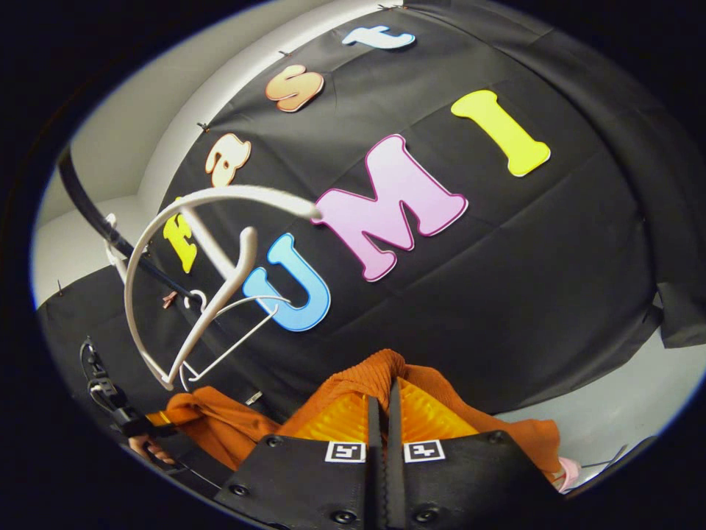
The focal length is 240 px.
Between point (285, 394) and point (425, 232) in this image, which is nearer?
point (425, 232)

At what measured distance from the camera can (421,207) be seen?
52.1cm

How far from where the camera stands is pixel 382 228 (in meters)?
0.565

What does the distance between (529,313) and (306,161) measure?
0.791 metres

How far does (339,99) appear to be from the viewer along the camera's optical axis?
1.774 ft

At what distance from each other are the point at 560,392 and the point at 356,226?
1030 millimetres

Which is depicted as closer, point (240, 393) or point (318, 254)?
point (318, 254)

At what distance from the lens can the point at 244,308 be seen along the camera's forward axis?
0.831 metres

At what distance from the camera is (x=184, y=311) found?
88.5 centimetres

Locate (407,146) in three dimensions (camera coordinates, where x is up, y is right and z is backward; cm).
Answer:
(33.5, 12.6, -50.1)

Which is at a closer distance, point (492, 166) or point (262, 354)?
point (492, 166)

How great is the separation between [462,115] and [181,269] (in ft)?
4.017

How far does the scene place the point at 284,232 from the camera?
68.1 centimetres

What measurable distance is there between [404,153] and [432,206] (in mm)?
167

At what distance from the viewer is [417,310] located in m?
0.586

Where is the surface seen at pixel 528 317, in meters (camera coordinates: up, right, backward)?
(-0.163, 0.473, -0.494)

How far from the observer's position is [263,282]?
0.750 meters
